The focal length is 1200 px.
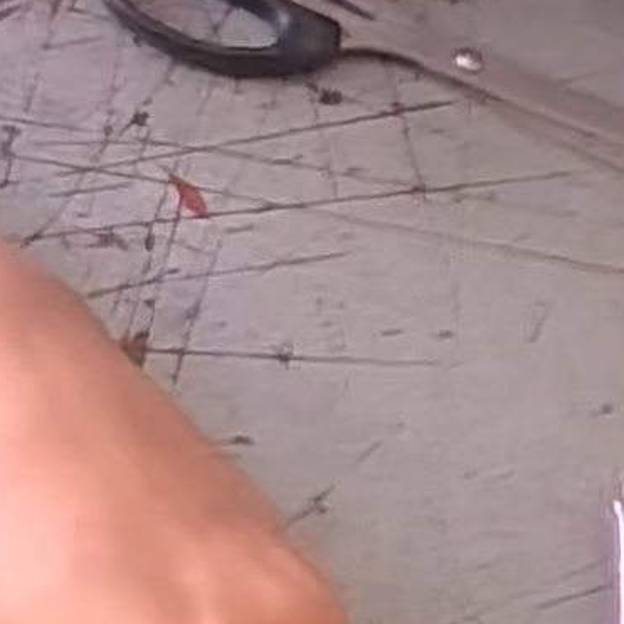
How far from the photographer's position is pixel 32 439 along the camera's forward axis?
7.42 inches

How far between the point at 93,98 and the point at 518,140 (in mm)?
121

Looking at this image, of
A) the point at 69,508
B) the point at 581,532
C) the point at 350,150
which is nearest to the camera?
the point at 69,508

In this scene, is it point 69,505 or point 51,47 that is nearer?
point 69,505

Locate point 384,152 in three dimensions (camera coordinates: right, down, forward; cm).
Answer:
(2.0, -4.5, 33.6)

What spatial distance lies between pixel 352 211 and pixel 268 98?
41 mm

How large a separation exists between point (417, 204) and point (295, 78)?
5.0cm

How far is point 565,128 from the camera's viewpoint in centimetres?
34.5

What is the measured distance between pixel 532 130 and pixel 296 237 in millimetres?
78

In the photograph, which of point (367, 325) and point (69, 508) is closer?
point (69, 508)

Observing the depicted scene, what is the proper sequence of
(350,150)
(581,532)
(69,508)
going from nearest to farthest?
(69,508), (581,532), (350,150)

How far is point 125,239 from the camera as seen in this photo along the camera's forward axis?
12.40 inches

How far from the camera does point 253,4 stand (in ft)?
1.134

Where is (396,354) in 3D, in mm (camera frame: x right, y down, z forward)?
(22, 11, 313)

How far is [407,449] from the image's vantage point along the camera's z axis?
0.994 feet

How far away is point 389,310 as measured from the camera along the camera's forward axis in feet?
1.039

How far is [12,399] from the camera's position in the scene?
0.193 meters

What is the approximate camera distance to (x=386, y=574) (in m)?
0.290

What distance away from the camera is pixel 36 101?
1.073ft

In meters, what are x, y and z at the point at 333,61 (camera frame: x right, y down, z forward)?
(0.006, -0.072, 0.341)

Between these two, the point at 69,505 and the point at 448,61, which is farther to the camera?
the point at 448,61

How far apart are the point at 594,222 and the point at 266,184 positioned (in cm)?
9.2
